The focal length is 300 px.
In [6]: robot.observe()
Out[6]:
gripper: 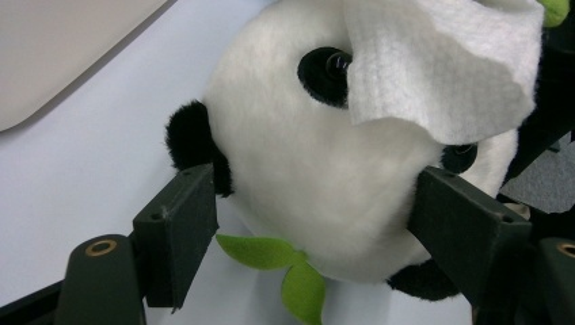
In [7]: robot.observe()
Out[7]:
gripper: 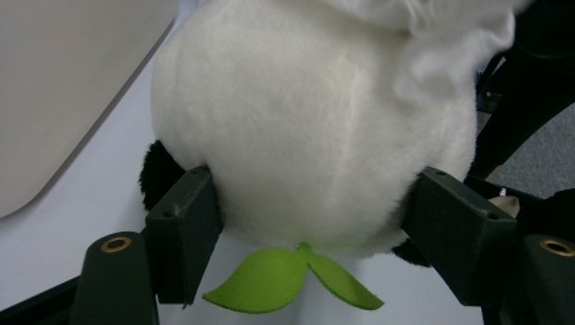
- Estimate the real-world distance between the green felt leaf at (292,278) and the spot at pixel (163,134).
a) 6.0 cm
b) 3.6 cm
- a)
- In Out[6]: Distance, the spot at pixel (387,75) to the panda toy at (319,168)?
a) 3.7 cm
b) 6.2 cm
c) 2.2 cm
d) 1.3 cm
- a)
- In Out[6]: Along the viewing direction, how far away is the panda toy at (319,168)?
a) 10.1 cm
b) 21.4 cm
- a)
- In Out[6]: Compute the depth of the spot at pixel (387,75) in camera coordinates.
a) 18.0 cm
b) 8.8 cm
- b)
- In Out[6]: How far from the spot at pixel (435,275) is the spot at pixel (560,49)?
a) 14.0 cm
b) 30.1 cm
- b)
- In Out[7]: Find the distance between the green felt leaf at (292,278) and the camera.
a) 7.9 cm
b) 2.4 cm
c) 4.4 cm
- a)
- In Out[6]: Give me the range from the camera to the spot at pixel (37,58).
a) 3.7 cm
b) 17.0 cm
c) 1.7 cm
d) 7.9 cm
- b)
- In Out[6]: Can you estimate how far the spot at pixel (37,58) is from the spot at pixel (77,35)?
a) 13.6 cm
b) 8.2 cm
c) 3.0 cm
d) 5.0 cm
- c)
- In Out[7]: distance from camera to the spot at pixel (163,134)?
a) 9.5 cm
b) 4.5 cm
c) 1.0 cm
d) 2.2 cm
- a)
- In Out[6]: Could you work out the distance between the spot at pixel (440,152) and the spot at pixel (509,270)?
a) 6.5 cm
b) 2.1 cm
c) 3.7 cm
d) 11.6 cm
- c)
